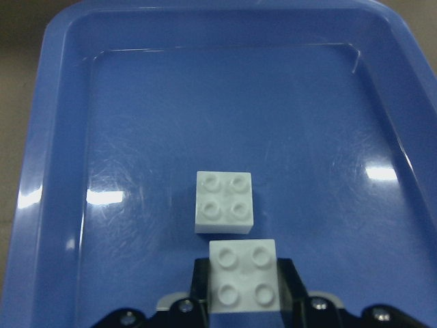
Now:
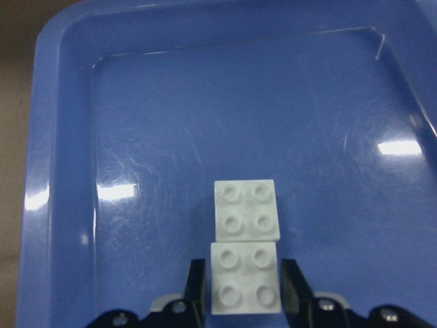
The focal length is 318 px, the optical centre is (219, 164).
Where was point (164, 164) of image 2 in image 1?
[153, 149]
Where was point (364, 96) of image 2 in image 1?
[339, 102]
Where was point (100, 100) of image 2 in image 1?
[99, 88]
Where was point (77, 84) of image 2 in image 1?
[78, 72]
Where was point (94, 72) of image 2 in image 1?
[95, 64]
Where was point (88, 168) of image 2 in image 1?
[82, 147]
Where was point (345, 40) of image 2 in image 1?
[326, 53]
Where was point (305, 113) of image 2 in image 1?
[284, 113]
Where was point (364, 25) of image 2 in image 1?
[344, 42]
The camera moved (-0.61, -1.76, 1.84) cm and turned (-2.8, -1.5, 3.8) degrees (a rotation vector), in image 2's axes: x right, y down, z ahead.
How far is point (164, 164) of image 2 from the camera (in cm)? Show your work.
In image 1: (153, 149)
Lens distortion: small
With the camera's turn undone = (153, 149) rotated by (2.8, 1.5, -3.8) degrees = (160, 138)
Parallax in y = 138 - 164 = -26 px
Pixels from centre = 138 - 164 = -26 px
Depth = (focal length * move down - pixels from centre * move ahead) / parallax = (318 * (-1.76) - (-26) * 1.84) / (-26) = (-559.68 - (-47.84)) / (-26) = -511.84 / (-26) = 19.7 cm
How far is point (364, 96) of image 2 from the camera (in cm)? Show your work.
In image 1: (339, 102)
Lens distortion: small
With the camera's turn undone = (339, 102) rotated by (2.8, 1.5, -3.8) degrees = (345, 77)
Parallax in x = 345 - 364 = -19 px
Pixels from centre = 345 - 219 = 126 px
Depth = (focal length * move right - pixels from centre * move ahead) / parallax = (318 * (-0.61) - 126 * 1.84) / (-19) = (-193.98 - 231.84) / (-19) = -425.82 / (-19) = 22.4 cm
